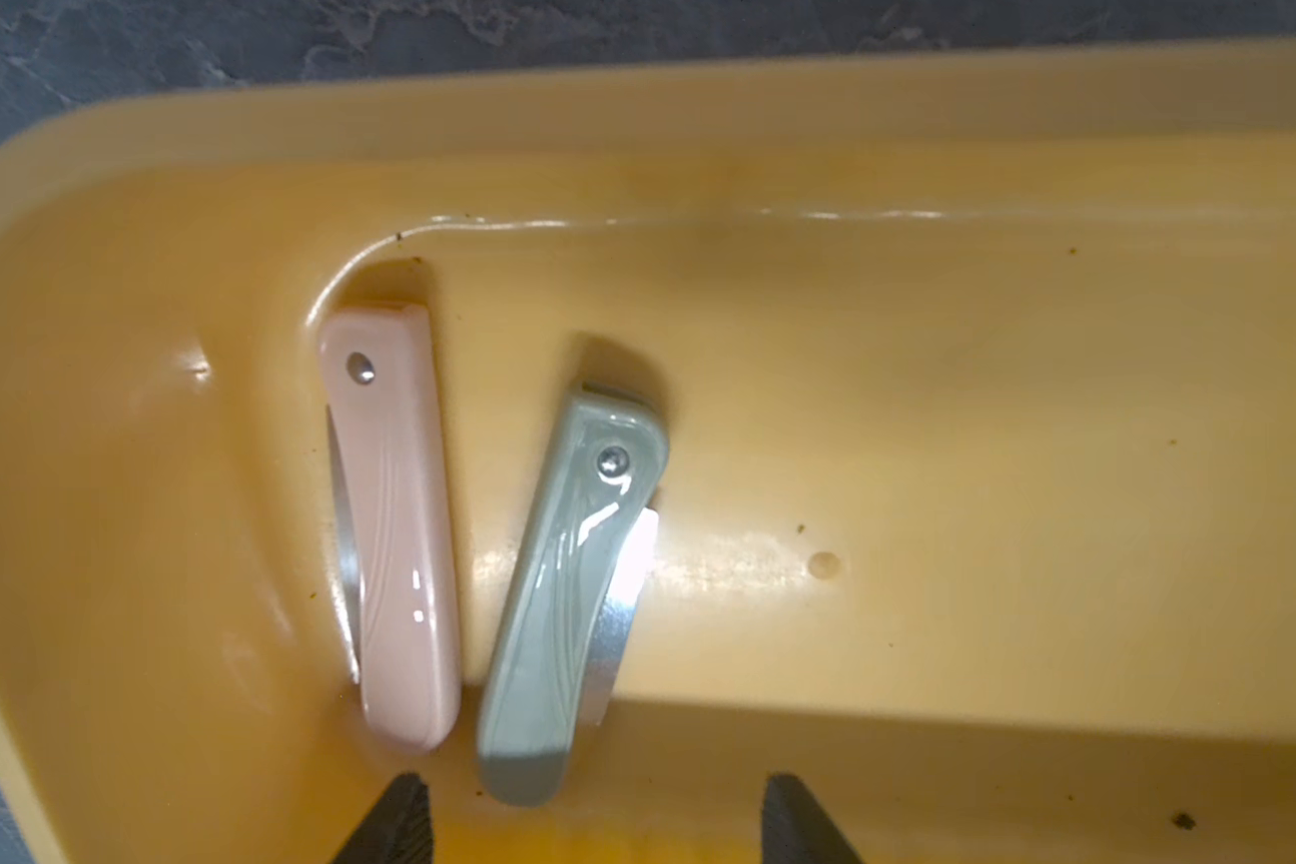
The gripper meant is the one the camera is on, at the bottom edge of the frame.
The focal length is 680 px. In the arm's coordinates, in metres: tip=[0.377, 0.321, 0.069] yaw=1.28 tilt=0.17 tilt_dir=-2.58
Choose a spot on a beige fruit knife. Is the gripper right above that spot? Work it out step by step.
Beige fruit knife: pixel (375, 343)
Spot straight below the gripper: (620, 603)
Gap right in the picture ≈ -0.047 m
Gap up in the picture ≈ 0.051 m
Picture right, in the arm's axes = (cos(yaw), sin(yaw)) = (cos(1.28), sin(1.28)) = (0.287, 0.958)
Picture up, in the arm's axes = (-sin(yaw), cos(yaw)) = (-0.958, 0.287)
Move = gap right × picture right + gap up × picture up = -0.047 × (0.287, 0.958) + 0.051 × (-0.958, 0.287) = (-0.062, -0.030) m
Goal = tip + move = (0.377, 0.321) + (-0.062, -0.030) = (0.315, 0.291) m
Distance to move = √((-0.062)² + (-0.030)²) = 0.069 m
Lined up (within 0.02 m)? 0.069 ≥ 0.02, so no
